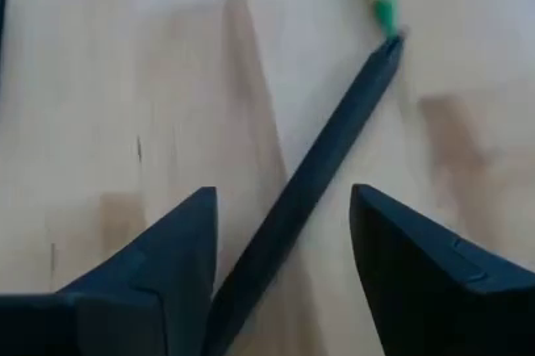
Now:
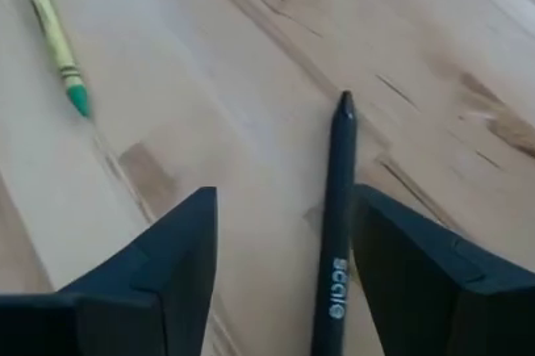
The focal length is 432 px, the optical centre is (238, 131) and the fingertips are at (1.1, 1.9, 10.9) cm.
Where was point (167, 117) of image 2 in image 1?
[496, 79]
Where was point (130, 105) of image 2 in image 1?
[448, 47]
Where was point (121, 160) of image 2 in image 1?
[421, 105]
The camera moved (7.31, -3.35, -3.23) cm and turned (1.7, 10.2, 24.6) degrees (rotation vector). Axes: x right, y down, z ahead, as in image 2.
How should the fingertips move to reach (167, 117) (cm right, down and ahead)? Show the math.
Same point in image 1: (496, 79)
Lens distortion: small
Without the rotation = (496, 79) rotated by (-1.7, -10.2, -24.6) degrees = (364, 16)
Disparity in x = 364 − 167 = 197 px
Pixels from centre = 364 − 238 = 126 px
Depth = (focal length × move right − pixels from centre × move ahead) / disparity = (432 × 7.31 − 126 × (-3.23)) / 197 = (3157.92 − (-406.98)) / 197 = 3564.9 / 197 = 18.1 cm
Right of the camera = (x − centre x) × depth / focal length = (167 − 238) × 18.1 / 432 = -3.0 cm
Down from the camera = (y − centre y) × depth / focal length = (117 − 131) × 18.1 / 432 = -0.6 cm
Offset = (right, down, depth) − fingertips = (-3.0, -0.6, 18.1) − (1.1, 1.9, 10.9) = (-4.1, -2.5, 7.2) cm
Would the fingertips close on that exact spot? no
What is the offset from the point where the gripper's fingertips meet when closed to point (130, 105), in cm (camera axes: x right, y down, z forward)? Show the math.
Same point in image 1: (448, 47)
Lens distortion: small
Without the rotation = (448, 47) rotated by (-1.7, -10.2, -24.6) degrees = (314, 5)
Disparity in x = 314 − 130 = 184 px
Pixels from centre = 314 − 238 = 76 px
Depth = (focal length × move right − pixels from centre × move ahead) / disparity = (432 × 7.31 − 76 × (-3.23)) / 184 = (3157.92 − (-245.48)) / 184 = 3403.4 / 184 = 18.5 cm
Right of the camera = (x − centre x) × depth / focal length = (130 − 238) × 18.5 / 432 = -4.6 cm
Down from the camera = (y − centre y) × depth / focal length = (105 − 131) × 18.5 / 432 = -1.1 cm
Offset = (right, down, depth) − fingertips = (-4.6, -1.1, 18.5) − (1.1, 1.9, 10.9) = (-5.7, -3.0, 7.6) cm
Would the fingertips close on that exact spot? no
